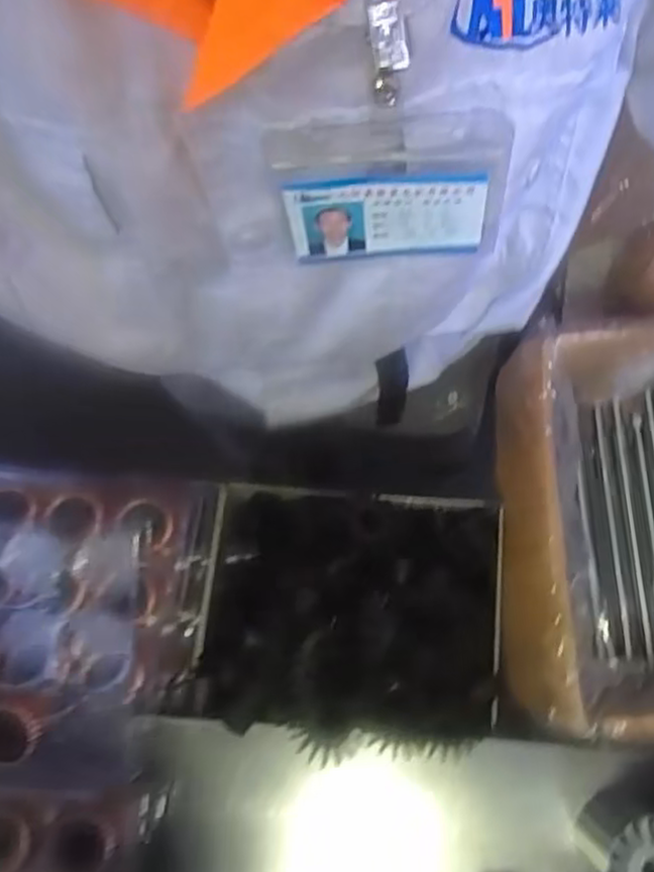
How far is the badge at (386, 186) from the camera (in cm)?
31.5
